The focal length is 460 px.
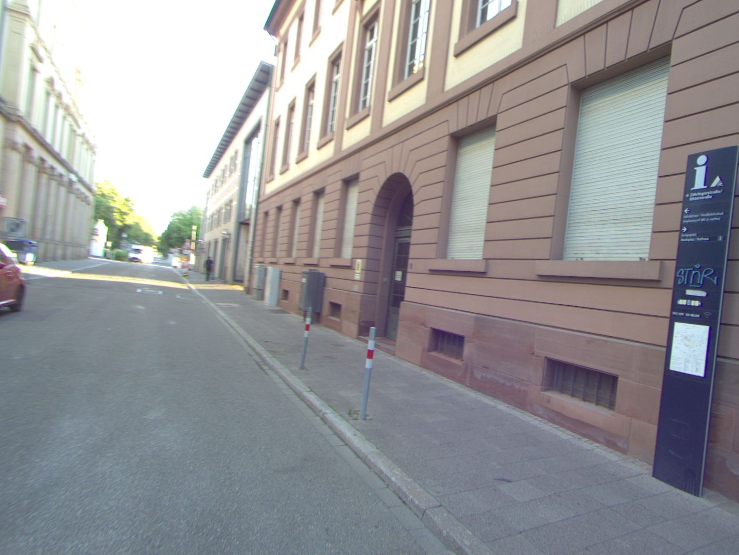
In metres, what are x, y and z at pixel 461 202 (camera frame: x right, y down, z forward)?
(1.63, -1.27, 8.02)

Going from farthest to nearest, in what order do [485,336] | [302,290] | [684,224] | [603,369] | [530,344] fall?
[302,290], [485,336], [530,344], [603,369], [684,224]

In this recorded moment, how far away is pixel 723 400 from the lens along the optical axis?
368cm

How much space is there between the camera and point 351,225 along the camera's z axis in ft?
41.5

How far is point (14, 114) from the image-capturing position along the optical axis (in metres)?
24.2

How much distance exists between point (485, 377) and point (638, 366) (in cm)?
237

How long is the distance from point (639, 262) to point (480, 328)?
2478 millimetres

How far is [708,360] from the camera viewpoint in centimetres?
359

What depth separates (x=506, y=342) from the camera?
20.3ft

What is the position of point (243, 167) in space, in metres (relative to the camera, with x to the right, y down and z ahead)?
(-8.58, -7.22, 31.98)

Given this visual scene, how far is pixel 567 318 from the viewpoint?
210 inches

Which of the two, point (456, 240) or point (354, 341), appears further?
point (354, 341)

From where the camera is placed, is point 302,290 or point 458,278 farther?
point 302,290

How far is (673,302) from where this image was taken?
13.8 feet

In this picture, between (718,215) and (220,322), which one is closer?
(718,215)

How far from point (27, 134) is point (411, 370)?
2933 centimetres

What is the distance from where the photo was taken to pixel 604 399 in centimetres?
495

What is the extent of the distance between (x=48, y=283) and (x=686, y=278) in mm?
22197

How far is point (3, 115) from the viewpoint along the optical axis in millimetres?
23244

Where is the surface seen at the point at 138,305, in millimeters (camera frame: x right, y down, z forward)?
(-7047, 851, 14452)

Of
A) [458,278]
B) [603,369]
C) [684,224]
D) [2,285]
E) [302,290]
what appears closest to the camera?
[684,224]

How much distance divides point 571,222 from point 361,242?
628cm

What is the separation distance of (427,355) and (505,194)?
298cm
